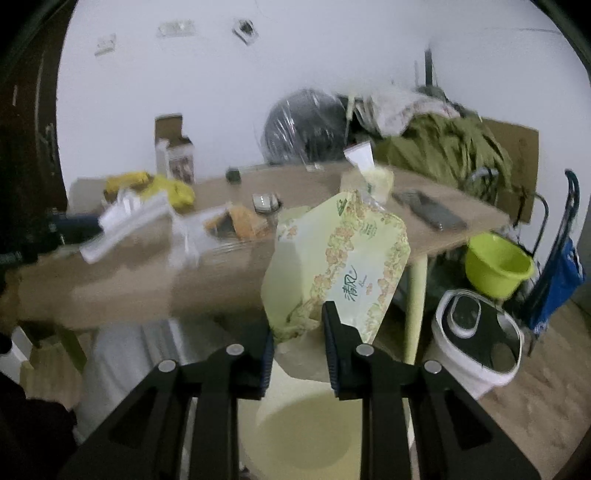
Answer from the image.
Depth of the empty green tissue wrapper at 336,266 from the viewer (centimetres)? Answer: 12.7 cm
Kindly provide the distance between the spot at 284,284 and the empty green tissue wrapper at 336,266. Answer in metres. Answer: 0.033 m
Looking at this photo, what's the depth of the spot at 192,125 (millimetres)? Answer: 742 mm
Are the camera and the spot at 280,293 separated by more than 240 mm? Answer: No
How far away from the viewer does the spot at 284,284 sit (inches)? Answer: 4.5 in
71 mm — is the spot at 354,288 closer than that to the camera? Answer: No
